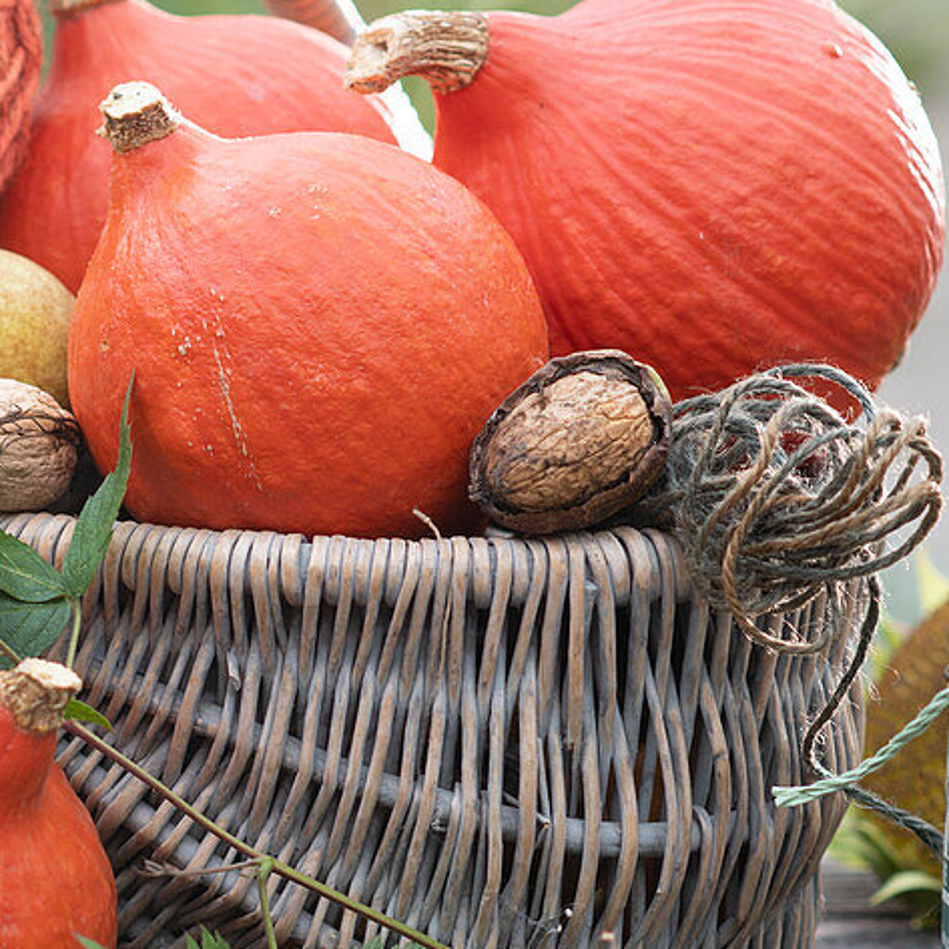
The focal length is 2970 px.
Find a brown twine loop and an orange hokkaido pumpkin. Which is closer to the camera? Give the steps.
Brown twine loop: at (801, 510), depth ≈ 71.7 cm
Orange hokkaido pumpkin: at (693, 167), depth ≈ 80.8 cm
Comparison: 71.7 < 80.8
Closer: brown twine loop
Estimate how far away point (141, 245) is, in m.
0.779
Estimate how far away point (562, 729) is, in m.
0.751
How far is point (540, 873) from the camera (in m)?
0.753
